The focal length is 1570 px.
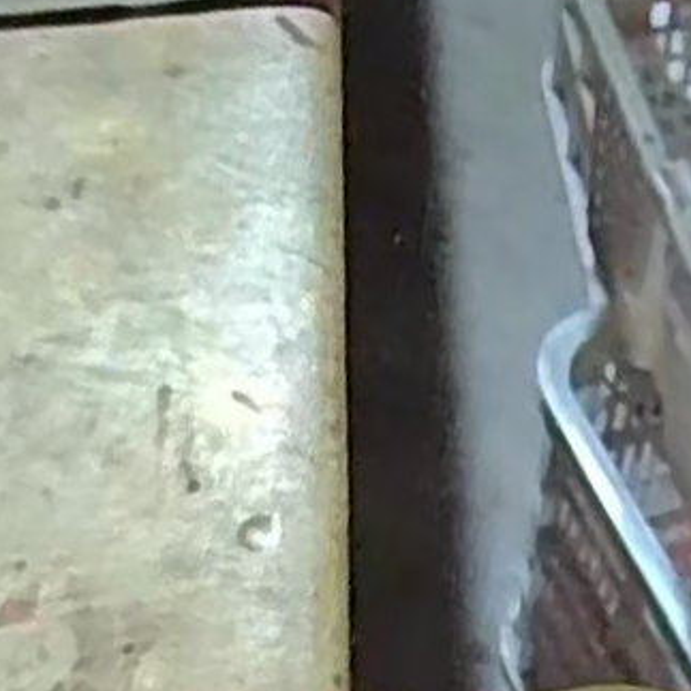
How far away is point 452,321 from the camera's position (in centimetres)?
124.0

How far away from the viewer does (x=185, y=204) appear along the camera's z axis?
14.04 inches

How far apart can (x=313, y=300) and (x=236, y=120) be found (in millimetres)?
56

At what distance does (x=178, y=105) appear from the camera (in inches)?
14.74

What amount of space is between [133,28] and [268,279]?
84 mm

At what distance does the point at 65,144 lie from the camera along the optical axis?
0.366m

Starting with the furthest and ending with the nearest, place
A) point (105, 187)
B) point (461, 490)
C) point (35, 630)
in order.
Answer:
point (461, 490) → point (105, 187) → point (35, 630)

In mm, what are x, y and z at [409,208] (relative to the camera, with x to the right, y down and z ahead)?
(51, -109, 1255)

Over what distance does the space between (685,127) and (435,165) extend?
0.436m

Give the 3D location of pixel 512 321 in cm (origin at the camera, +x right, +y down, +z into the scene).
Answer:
(13.5, -1.9, 127.5)

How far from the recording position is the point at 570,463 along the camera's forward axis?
2.811 ft

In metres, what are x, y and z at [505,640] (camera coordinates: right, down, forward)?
(0.113, 0.208, 1.099)

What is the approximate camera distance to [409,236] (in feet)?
4.071

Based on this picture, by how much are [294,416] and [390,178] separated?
3.105ft

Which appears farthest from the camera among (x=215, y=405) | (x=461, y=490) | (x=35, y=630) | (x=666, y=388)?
(x=461, y=490)

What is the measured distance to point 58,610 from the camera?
0.969 feet

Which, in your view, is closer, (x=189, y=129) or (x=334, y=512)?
(x=334, y=512)

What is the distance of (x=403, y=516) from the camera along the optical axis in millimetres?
1111

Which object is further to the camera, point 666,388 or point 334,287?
point 666,388

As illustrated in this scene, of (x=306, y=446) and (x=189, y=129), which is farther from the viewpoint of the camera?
(x=189, y=129)

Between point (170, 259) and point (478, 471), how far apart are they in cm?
84.5

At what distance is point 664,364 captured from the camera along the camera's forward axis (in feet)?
2.775

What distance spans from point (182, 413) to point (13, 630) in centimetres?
5.6
